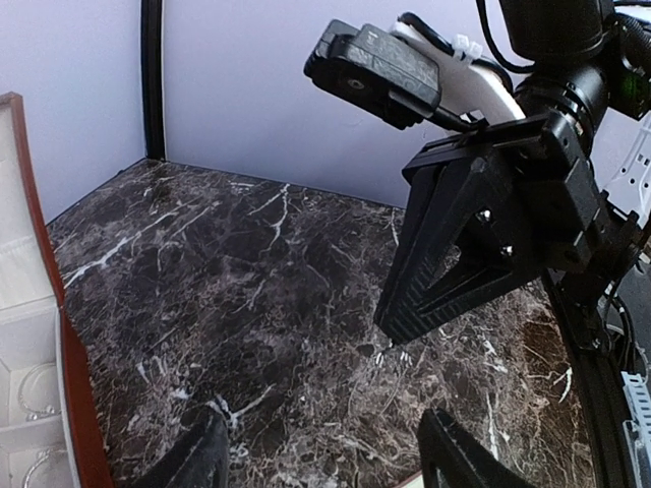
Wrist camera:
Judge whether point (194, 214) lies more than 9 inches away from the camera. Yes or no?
yes
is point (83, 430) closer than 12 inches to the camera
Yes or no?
yes
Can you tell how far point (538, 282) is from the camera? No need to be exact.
17 inches
